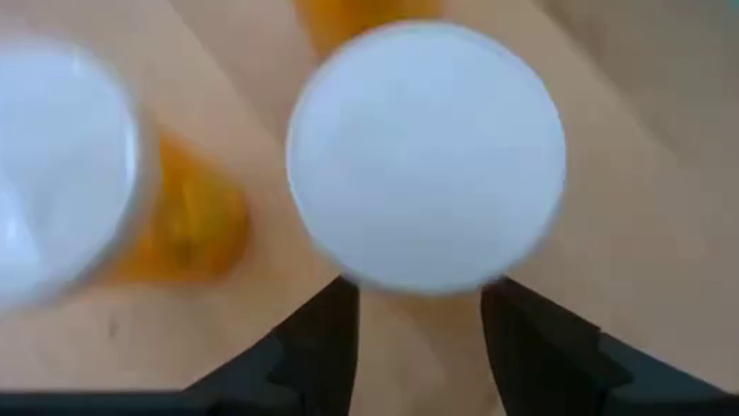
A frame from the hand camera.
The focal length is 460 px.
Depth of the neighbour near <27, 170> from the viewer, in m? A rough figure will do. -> Around 0.08 metres.
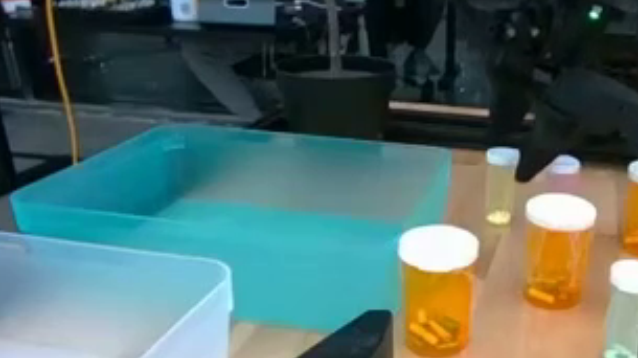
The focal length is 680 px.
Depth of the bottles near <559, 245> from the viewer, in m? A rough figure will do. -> Around 0.40 metres.
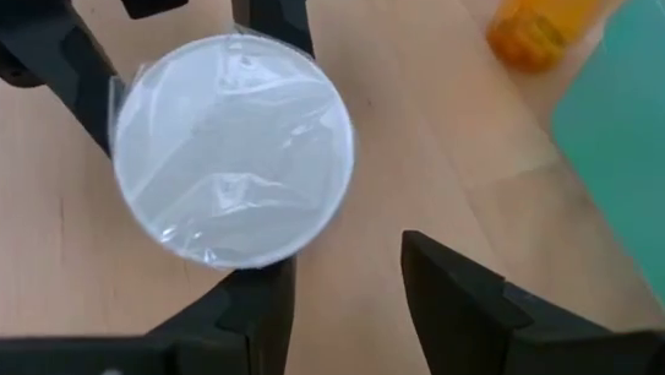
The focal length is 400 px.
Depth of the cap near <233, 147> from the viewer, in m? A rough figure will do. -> Around 0.07 metres.
